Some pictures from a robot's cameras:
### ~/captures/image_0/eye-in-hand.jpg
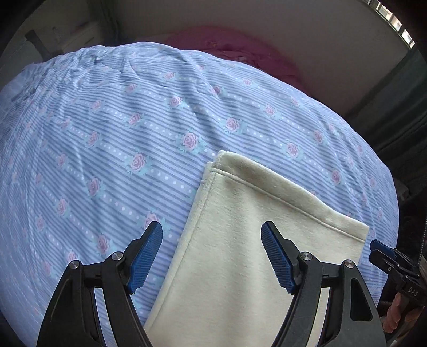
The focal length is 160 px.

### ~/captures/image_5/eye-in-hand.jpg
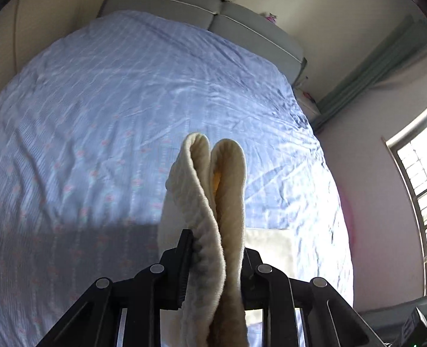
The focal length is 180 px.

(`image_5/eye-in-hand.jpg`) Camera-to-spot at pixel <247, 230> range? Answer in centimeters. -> 44.2
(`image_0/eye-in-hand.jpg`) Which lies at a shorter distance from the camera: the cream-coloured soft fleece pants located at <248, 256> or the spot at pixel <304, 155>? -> cream-coloured soft fleece pants located at <248, 256>
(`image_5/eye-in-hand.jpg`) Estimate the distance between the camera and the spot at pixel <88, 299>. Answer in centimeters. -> 4.7
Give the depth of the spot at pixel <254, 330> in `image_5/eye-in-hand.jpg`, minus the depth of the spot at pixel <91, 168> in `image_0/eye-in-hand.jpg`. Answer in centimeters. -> 14.4
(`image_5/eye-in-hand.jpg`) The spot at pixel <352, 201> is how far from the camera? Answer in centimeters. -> 134.3
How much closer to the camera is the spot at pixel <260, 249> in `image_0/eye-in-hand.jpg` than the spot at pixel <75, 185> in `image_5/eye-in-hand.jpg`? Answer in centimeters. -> 14.4
